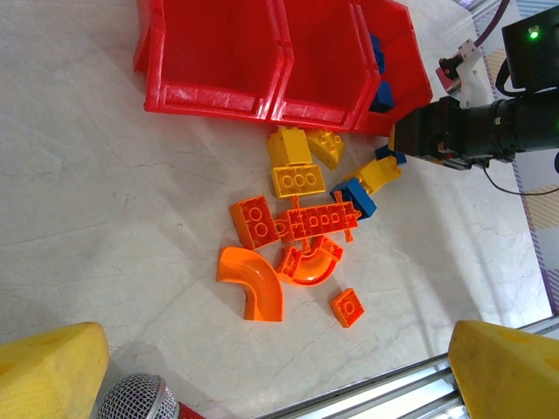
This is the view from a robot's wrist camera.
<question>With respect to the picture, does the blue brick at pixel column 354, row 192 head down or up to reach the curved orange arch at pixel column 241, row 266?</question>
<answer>down</answer>
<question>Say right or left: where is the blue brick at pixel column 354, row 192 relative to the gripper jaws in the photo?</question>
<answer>right</answer>
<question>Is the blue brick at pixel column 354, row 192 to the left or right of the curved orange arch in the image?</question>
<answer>right</answer>
